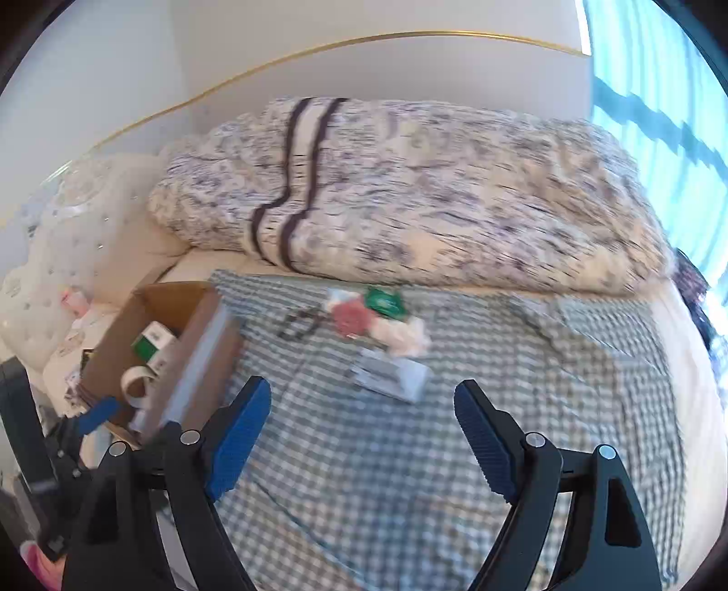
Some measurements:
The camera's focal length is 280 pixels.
> What's the depth of the surface at x=472, y=515 in this frame?
Options: 23.2 cm | 48.0 cm | 16.1 cm | 33.4 cm
23.2 cm
> I'd like the distance from the camera to the surface at x=295, y=492.
Options: 46.6 cm | 28.8 cm
28.8 cm
> Is the camera more than 100 cm away from the surface at x=527, y=272?
Options: No | Yes
No
> What is the distance between the camera and the surface at x=297, y=355?
Options: 46.8 cm | 72.2 cm
46.8 cm
> Answer this for the image: the surface at x=151, y=241 closer to the camera than the surface at x=323, y=474?
Options: Yes | No
No
> Report the point-to-point distance between the surface at x=297, y=355 and the surface at x=414, y=451.
Options: 108.8 cm | 41.3 cm | 25.4 cm | 67.0 cm
25.4 cm
> Guess how far the surface at x=414, y=451 is from the lens.
Options: 59.5 cm | 31.1 cm
31.1 cm
